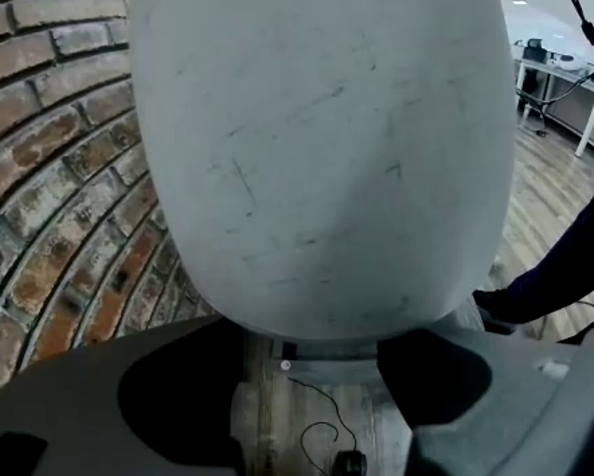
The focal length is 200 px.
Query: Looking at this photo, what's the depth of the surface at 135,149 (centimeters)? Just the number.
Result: 30
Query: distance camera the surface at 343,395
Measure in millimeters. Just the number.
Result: 484
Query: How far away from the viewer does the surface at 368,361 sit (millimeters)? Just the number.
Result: 202
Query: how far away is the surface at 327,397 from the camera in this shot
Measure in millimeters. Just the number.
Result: 491
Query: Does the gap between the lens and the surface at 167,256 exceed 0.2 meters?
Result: yes
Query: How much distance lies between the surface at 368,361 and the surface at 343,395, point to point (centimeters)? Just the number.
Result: 41
